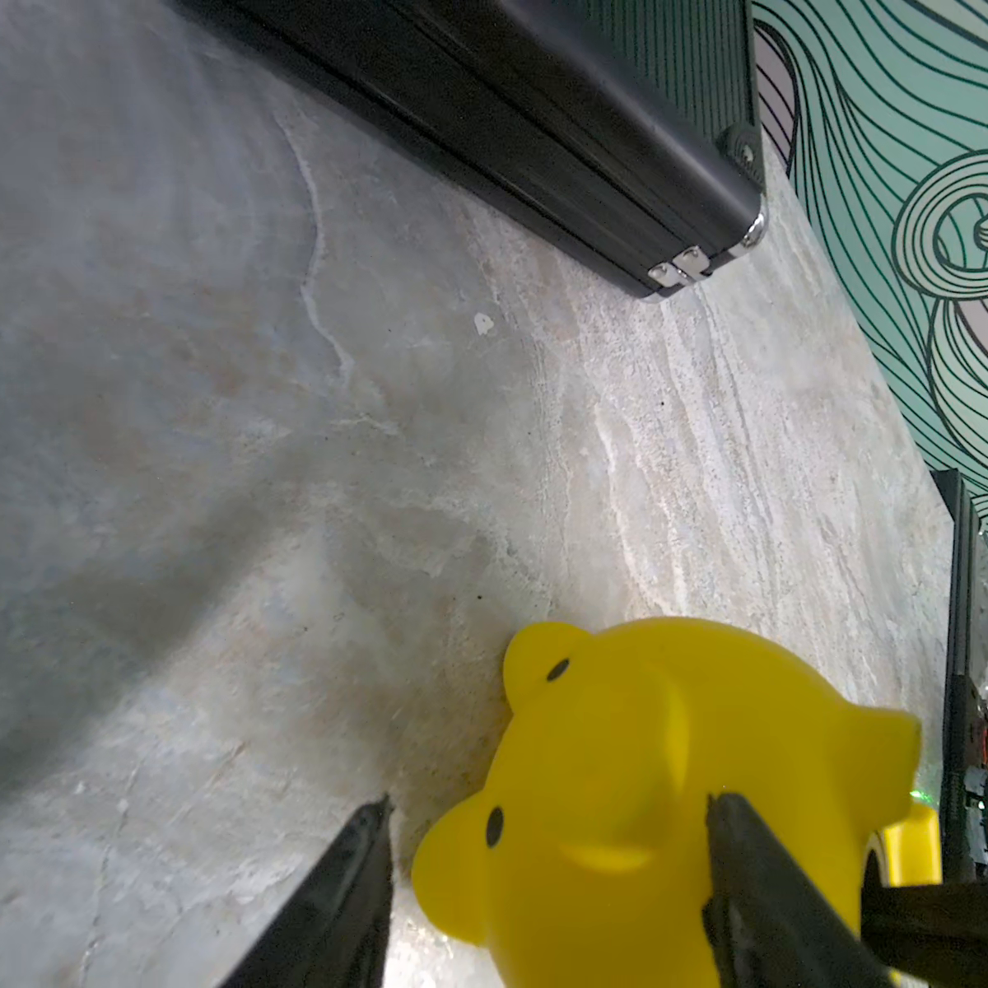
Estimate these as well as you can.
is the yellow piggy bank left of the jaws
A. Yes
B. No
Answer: B
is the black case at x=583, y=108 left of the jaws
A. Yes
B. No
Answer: B
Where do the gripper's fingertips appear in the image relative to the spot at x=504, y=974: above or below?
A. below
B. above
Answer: B
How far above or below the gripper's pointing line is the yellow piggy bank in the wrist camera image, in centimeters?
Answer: up 0.2 centimeters
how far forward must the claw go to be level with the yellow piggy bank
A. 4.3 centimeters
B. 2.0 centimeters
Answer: B
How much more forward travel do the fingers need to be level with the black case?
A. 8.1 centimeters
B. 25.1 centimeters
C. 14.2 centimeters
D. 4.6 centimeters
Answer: C
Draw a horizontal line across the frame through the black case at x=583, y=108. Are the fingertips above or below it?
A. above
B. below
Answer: B
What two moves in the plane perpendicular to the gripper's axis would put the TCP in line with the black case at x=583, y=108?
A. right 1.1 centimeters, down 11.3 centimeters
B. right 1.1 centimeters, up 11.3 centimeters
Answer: B
